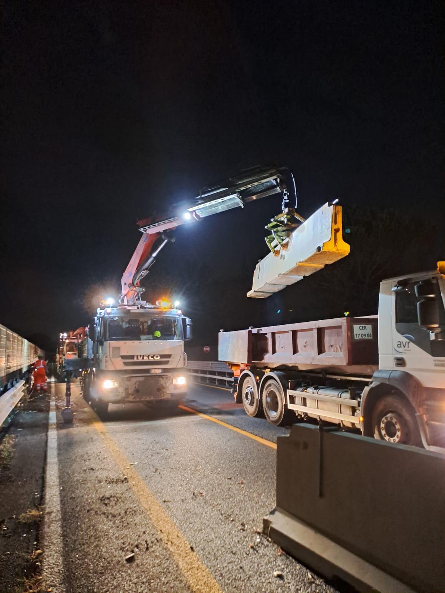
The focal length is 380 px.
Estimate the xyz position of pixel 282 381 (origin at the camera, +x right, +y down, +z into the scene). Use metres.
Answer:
(1.34, 1.90, 8.56)

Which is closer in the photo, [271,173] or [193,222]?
[271,173]

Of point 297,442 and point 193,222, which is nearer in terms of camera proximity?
point 297,442

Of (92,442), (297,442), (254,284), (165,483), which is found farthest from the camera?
(254,284)

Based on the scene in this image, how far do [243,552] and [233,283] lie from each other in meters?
37.1

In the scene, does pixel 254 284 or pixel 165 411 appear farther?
pixel 165 411

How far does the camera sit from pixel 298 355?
818cm

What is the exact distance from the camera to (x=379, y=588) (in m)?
2.48

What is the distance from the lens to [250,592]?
2.79 metres

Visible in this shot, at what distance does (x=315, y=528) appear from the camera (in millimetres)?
3113

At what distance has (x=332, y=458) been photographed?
300cm

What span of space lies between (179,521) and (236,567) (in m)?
1.01

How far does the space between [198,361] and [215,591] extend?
2073 cm

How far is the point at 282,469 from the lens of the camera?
137 inches

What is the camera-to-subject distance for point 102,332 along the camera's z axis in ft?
34.7

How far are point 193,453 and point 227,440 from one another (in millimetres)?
1014

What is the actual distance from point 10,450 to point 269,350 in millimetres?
5748

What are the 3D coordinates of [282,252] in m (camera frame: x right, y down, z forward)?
(1.13, -0.83, 7.31)

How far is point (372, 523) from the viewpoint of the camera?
2654 mm

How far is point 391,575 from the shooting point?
2.51 metres

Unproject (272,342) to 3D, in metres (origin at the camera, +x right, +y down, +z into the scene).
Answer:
(1.21, 1.11, 9.24)

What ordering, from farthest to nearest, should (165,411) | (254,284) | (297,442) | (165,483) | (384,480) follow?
(165,411) → (254,284) → (165,483) → (297,442) → (384,480)

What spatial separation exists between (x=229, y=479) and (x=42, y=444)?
13.8ft
